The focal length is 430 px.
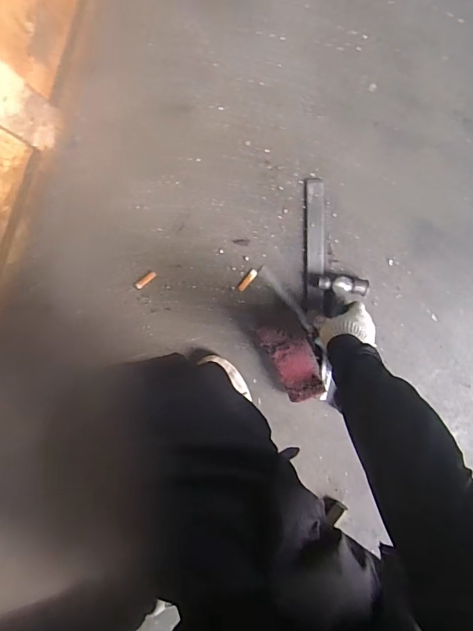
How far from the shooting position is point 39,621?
1.814ft

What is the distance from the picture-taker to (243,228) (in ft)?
2.453

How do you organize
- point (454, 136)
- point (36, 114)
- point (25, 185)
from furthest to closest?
point (454, 136) > point (25, 185) > point (36, 114)

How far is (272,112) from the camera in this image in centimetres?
72.4

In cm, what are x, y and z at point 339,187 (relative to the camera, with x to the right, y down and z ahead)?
(17.9, -22.2, 74.4)

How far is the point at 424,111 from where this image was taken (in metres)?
0.728

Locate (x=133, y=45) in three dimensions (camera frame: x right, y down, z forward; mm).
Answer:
(-161, -422, 670)

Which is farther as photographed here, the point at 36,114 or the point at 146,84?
the point at 146,84

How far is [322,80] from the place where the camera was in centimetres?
72.1

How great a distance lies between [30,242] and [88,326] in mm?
171

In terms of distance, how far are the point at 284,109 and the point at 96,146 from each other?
0.319 metres

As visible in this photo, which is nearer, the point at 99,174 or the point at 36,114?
the point at 36,114

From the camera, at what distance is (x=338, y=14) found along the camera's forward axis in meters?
0.700

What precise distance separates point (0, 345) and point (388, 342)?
2.273ft

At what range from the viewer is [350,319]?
0.679 meters

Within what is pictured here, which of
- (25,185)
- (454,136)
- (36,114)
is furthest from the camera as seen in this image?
(454,136)

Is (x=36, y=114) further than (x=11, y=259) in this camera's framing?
No

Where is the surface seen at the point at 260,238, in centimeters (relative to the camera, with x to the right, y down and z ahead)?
(4.1, -13.4, 75.1)

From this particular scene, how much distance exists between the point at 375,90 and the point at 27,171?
1.910 ft

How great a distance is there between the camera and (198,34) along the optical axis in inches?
27.06

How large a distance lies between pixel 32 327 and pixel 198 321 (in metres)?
0.290

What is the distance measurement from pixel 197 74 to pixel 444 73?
16.26 inches

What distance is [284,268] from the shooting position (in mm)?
755
